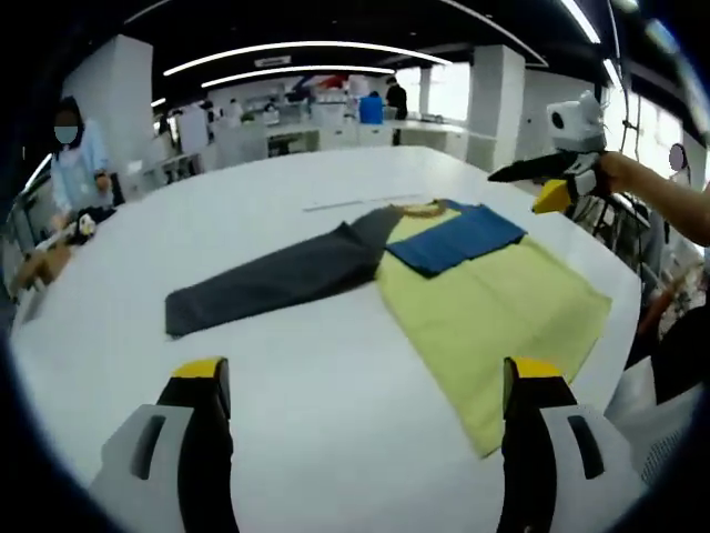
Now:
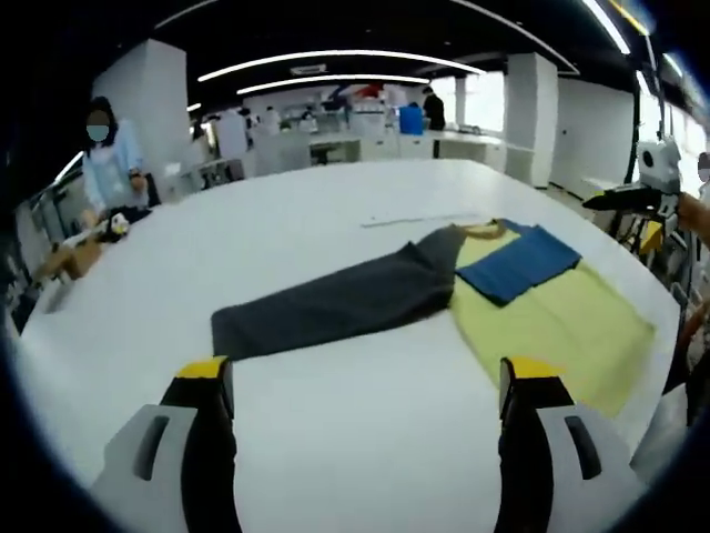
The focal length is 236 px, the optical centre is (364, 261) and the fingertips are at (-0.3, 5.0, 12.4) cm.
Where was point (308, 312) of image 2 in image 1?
[248, 288]
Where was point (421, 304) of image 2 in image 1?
[344, 276]
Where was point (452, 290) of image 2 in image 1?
[377, 263]
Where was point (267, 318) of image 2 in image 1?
[212, 296]
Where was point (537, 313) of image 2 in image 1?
[471, 285]
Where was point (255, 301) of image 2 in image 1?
[203, 282]
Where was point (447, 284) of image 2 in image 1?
[374, 258]
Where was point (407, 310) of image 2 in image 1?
[332, 282]
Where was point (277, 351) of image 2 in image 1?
[219, 324]
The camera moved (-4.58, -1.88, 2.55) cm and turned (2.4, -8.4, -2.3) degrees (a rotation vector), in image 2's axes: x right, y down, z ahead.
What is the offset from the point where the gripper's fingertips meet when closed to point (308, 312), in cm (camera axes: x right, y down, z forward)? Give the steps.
Match in image 1: (248, 288)
Lens distortion: too large to triangulate
Depth by eye: about 27.3 cm
Right of the camera: about -6.7 cm
Down from the camera: about 6.1 cm
From the fingertips = (right, down, depth) - fingertips = (-6.7, 6.1, 27.3) - (-0.3, 5.0, 12.4) = (-6.4, 1.1, 14.9) cm
Between the fingers? no
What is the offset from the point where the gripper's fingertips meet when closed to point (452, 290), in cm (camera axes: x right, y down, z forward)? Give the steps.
Match in image 1: (377, 263)
Lens distortion: too large to triangulate
Depth by eye: about 27.9 cm
Right of the camera: about 10.9 cm
Down from the camera: about 3.6 cm
From the fingertips = (right, down, depth) - fingertips = (10.9, 3.6, 27.9) - (-0.3, 5.0, 12.4) = (11.2, -1.4, 15.5) cm
Between the fingers? no
